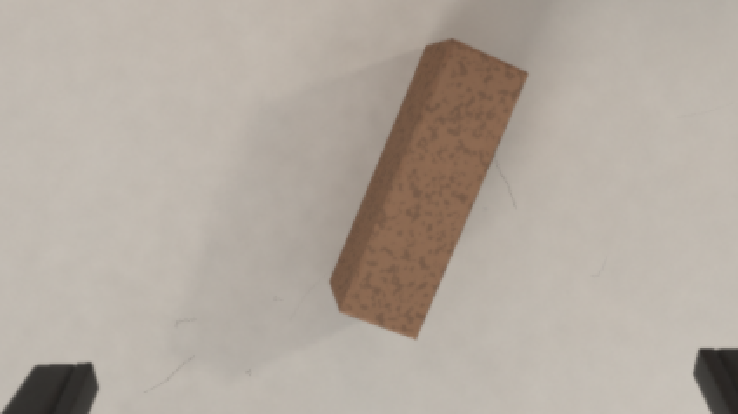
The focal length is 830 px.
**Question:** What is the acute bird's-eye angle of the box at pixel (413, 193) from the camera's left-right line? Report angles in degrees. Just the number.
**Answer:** 68

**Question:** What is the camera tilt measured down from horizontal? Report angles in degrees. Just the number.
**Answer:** 80

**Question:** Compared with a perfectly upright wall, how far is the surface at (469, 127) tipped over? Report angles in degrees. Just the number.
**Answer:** 90

